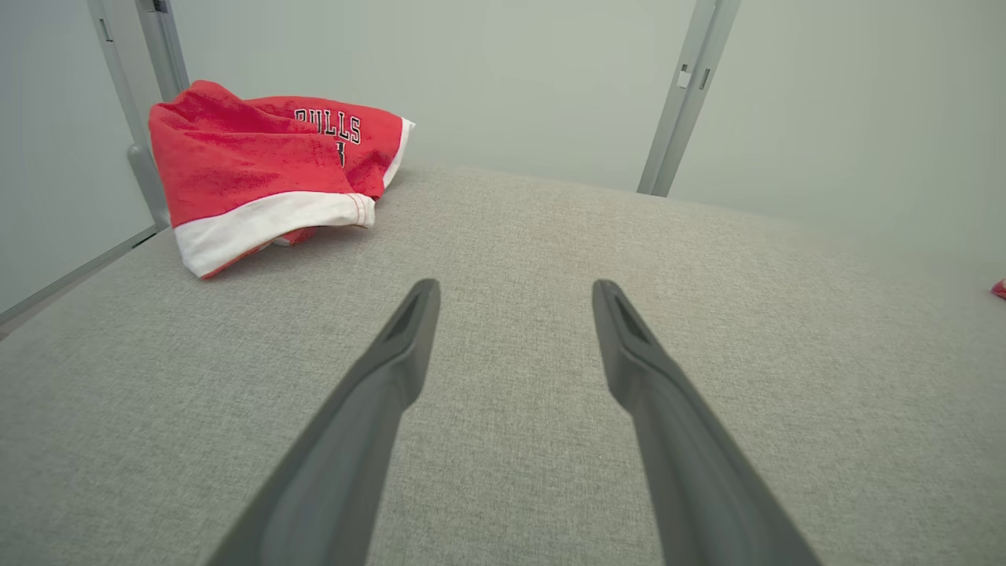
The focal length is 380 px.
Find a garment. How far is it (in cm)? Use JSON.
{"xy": [277, 163], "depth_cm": 29.7}
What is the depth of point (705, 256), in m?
0.349
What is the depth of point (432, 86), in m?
0.737
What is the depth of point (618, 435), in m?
0.203
